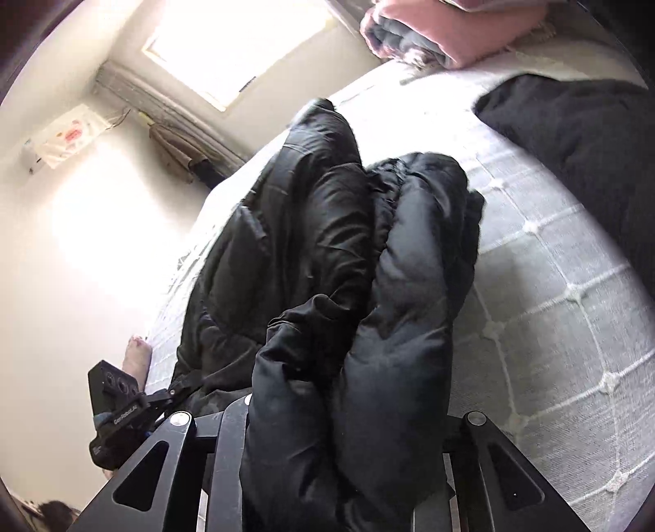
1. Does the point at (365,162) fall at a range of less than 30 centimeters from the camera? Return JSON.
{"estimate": false}
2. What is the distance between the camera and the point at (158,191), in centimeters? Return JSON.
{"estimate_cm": 190.3}
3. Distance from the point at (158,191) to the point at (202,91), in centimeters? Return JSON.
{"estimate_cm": 121.6}
